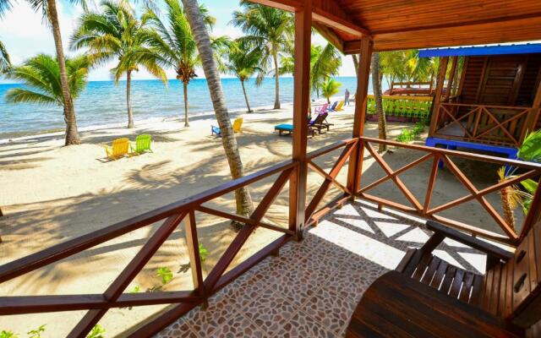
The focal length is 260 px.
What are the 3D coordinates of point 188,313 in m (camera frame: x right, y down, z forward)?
(-0.78, 1.36, 2.47)

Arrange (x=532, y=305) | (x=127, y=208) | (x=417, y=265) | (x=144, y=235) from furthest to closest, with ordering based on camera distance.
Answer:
(x=127, y=208), (x=144, y=235), (x=417, y=265), (x=532, y=305)

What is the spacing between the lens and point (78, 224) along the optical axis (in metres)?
5.68

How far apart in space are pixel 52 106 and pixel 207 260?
39717 mm

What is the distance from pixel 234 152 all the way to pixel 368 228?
2.68 metres

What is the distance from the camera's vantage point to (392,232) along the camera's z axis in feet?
12.4

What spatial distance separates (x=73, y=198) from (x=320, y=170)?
6877 mm

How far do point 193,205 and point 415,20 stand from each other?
343 cm

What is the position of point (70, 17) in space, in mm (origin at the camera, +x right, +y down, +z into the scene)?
(-10063, -7638, 13125)

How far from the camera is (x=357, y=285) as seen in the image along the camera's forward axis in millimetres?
2838

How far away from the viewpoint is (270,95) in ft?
174

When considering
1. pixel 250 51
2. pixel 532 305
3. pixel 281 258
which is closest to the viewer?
pixel 532 305

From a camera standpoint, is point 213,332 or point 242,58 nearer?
point 213,332

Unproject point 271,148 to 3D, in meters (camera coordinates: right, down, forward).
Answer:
(0.06, -0.90, 11.34)

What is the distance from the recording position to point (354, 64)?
1511cm

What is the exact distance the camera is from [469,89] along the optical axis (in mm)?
10180

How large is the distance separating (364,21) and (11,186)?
10.3m

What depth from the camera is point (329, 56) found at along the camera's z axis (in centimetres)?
1449

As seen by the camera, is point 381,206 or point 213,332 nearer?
point 213,332

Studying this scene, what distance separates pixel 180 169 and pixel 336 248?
23.0 ft

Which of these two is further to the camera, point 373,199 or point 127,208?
point 127,208

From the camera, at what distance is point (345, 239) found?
11.9ft

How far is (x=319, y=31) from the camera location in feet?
12.2
